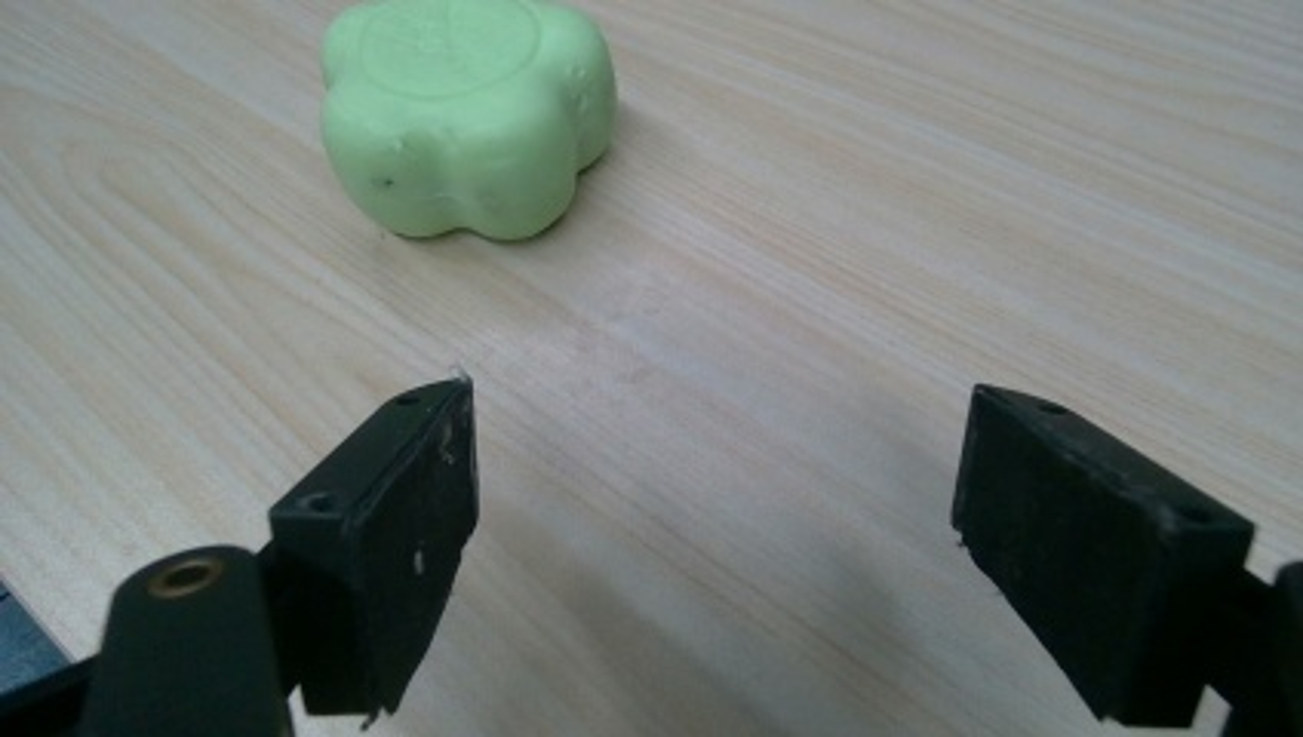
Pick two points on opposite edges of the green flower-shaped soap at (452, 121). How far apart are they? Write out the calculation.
Actual span ≈ 6.1 cm
Opposite edges: (324, 121), (613, 121)
Span in the image = 613 - 324 = 289 px
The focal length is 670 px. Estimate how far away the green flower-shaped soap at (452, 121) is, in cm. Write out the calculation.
Depth = focal length · actual span / span in the image = 670 · 6.1 / 289 = 14.1 cm
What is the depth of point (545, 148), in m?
0.134
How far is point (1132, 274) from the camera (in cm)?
15.2
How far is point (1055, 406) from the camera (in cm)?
8.3
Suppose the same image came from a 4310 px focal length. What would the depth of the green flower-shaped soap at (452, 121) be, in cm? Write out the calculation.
Depth = focal length · actual span / span in the image = 4310 · 6.1 / 289 = 91.0 cm
